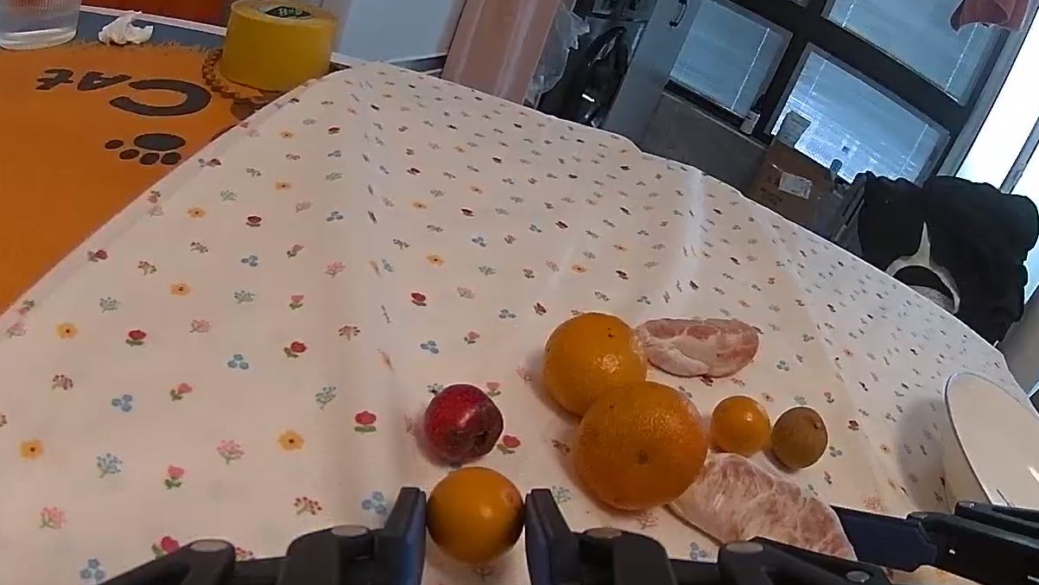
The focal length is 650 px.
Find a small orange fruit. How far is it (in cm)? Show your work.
Position in the image: (475, 514)
Edges: (475, 467), (475, 565)
Span in pixels = 565 - 467 = 98 px
True span ≈ 2.3 cm
Depth = focal length · true span / span in pixels = 650 · 2.3 / 98 = 15.3 cm
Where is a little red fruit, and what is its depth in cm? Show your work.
Position in the image: (462, 423)
Edges: (427, 452), (490, 399)
Span in pixels = √((490 - 427)² + (452 - 399)²) = 82 px
True span ≈ 2.6 cm
Depth = focal length · true span / span in pixels = 650 · 2.6 / 82 = 20.6 cm
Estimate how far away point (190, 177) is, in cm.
27.2
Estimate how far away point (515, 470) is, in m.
0.208
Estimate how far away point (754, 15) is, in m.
2.338
